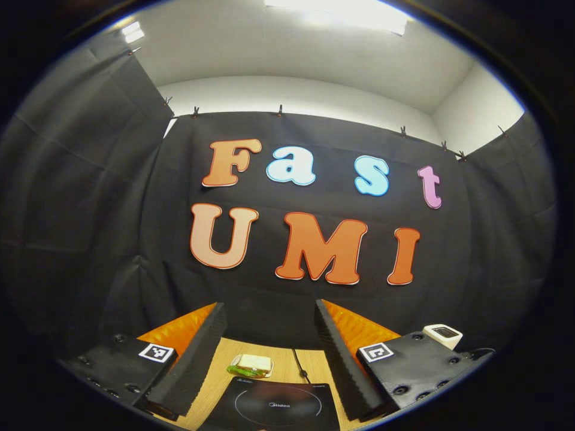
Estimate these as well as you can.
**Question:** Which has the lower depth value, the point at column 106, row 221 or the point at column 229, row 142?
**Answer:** the point at column 106, row 221

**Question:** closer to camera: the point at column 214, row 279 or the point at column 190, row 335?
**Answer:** the point at column 190, row 335

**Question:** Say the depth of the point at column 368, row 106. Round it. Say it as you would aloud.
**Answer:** one hundred eighty centimetres

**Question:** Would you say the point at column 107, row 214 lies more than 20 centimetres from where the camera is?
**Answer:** yes

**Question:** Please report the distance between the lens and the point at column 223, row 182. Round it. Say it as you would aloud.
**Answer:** eighty-four centimetres

